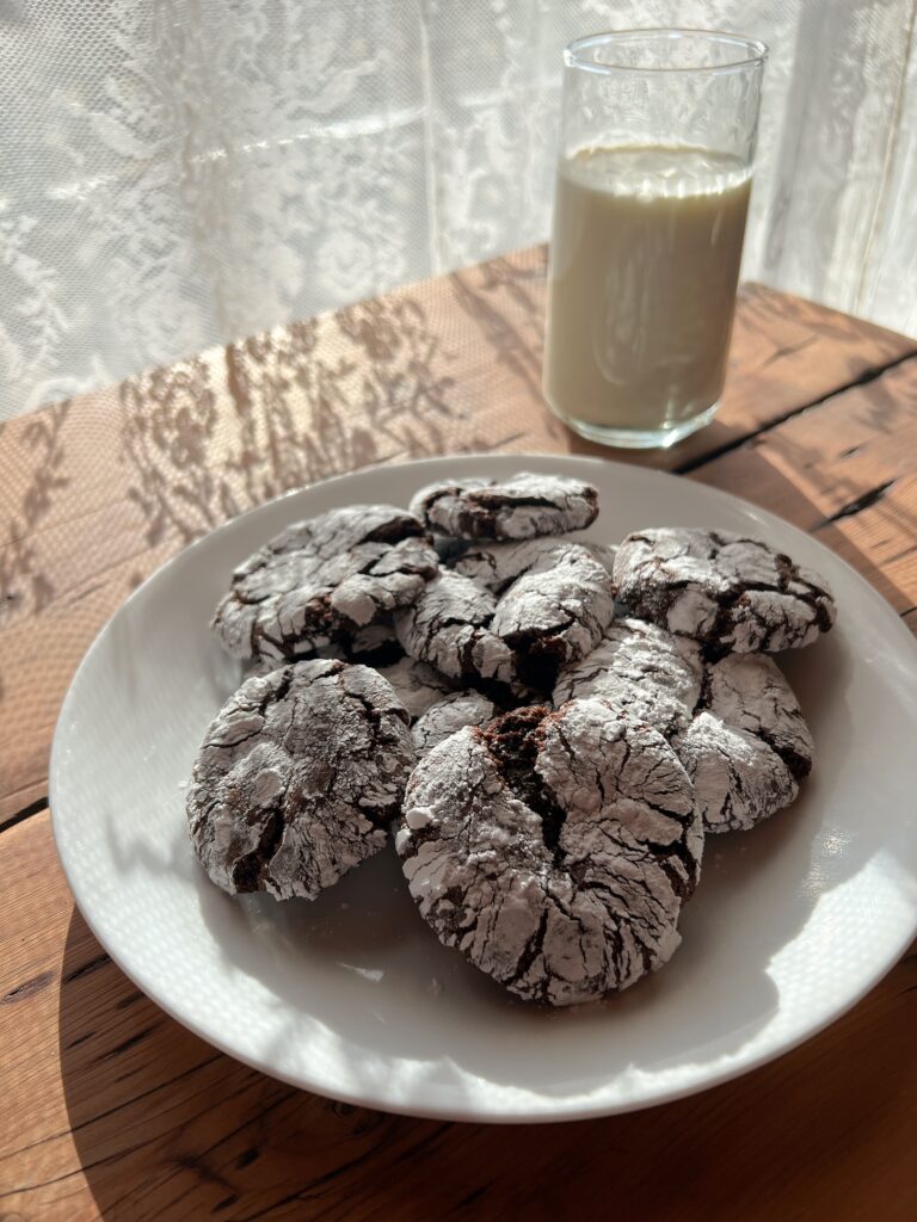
1. narrower than 10 centimetres, the chocolate crinkle cookie at x=554, y=850?
Yes.
2. narrower than 3 centimetres, the glass of milk at x=647, y=232?
No.
3. Do you think the glass of milk at x=647, y=232 or the glass rim at x=662, y=34 is bigger in real life?
The glass of milk.
4. Is the glass of milk at x=647, y=232 or is the chocolate crinkle cookie at x=554, y=850 the farther one from the camera?
The glass of milk.
